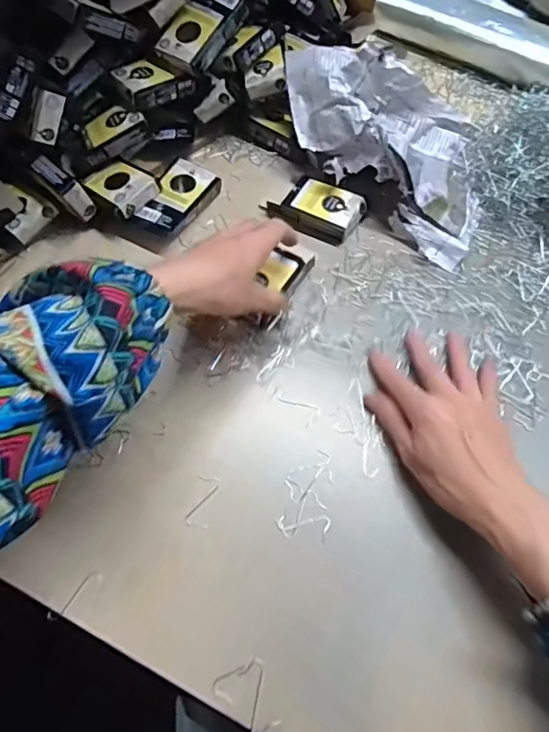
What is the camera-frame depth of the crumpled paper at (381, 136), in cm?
51.0
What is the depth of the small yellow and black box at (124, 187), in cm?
50.4
